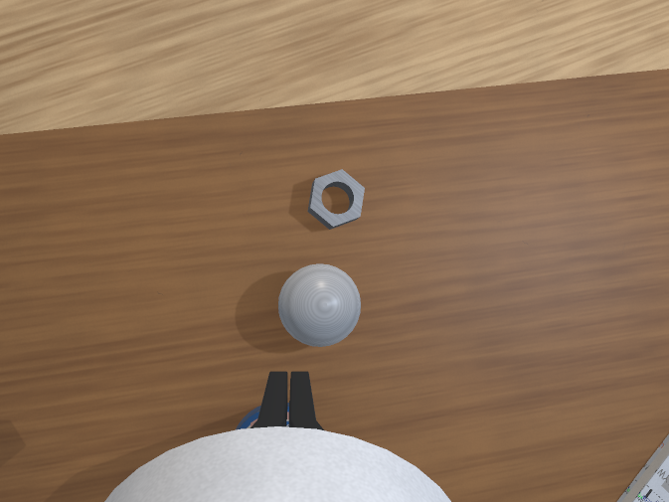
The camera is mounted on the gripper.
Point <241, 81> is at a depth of 12.9 inches.
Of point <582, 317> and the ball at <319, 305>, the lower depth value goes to the ball at <319, 305>.
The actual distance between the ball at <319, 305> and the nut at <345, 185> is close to 2.7 inches.
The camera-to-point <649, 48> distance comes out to 14.3 inches.
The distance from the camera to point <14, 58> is 12.2 inches.
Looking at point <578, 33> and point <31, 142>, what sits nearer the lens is point <31, 142>.
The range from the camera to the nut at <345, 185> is 12.5 inches.
